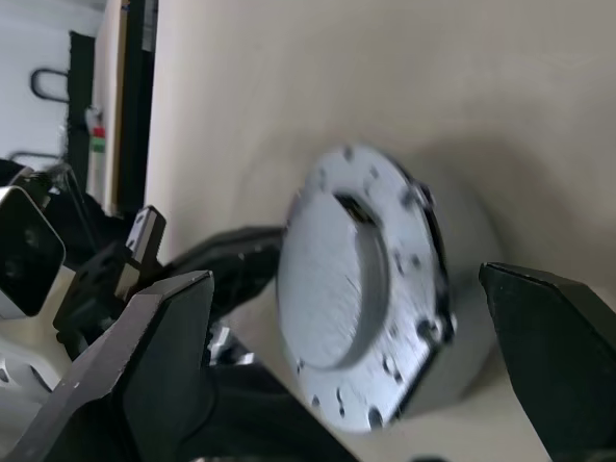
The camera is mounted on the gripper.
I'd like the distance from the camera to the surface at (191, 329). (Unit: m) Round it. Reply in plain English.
The surface at (191, 329) lies at roughly 0.08 meters from the camera.
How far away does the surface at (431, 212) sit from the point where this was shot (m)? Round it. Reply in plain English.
As far as I can tell, the surface at (431, 212) is 0.11 meters from the camera.
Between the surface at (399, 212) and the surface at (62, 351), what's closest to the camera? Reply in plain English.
Weighing the surface at (399, 212) against the surface at (62, 351) for camera distance, the nearer is the surface at (399, 212).
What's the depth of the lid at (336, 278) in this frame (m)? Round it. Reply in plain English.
The image puts the lid at (336, 278) at a depth of 0.13 meters.
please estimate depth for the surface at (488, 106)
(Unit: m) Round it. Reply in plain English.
The distance from the camera to the surface at (488, 106) comes out to 0.13 meters.
